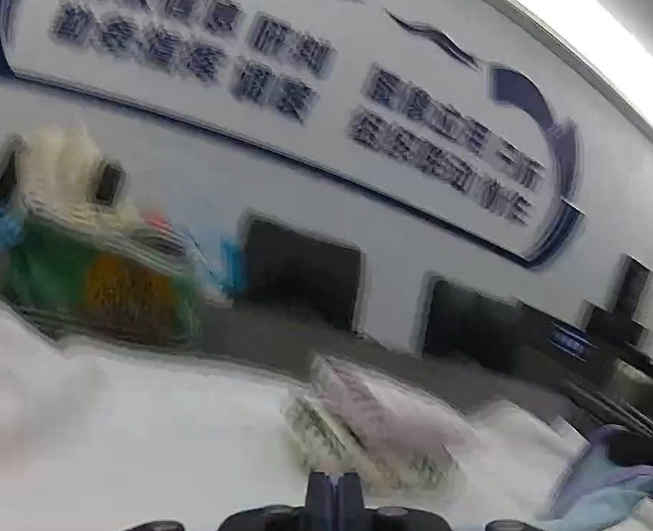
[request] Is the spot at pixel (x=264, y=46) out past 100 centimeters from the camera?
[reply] yes
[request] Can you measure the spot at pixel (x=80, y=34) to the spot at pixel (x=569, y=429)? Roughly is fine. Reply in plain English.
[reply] Roughly 255 centimeters in a straight line.
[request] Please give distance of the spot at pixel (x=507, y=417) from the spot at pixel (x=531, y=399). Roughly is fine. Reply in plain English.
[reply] Roughly 51 centimeters in a straight line.
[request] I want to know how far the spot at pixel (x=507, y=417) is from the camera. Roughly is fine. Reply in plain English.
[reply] The spot at pixel (x=507, y=417) sits about 89 centimeters away.
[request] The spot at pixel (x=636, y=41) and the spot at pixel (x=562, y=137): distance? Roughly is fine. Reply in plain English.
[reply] Around 98 centimeters, point to point.
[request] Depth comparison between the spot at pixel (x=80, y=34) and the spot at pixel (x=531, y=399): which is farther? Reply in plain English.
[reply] I'd go with the spot at pixel (x=80, y=34).
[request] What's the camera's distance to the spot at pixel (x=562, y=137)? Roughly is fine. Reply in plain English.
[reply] It's 338 centimeters away.
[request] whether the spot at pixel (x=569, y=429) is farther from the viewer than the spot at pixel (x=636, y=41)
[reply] no
